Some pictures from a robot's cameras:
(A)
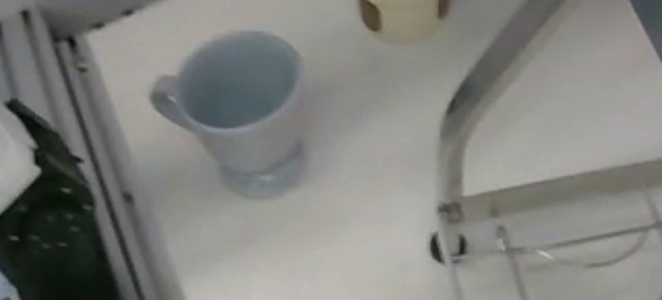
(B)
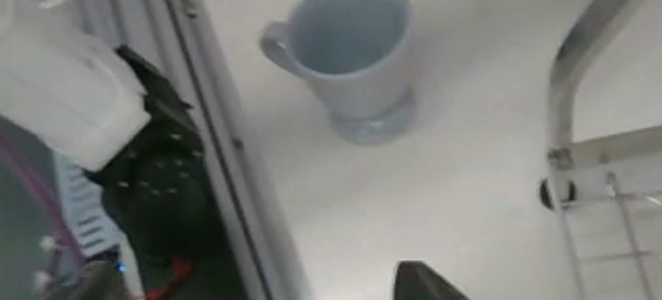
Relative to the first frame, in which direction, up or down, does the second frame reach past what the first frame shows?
Down.
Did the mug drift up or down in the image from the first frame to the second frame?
Up.
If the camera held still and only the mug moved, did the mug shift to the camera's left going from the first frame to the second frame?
No.
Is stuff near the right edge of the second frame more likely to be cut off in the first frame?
No.
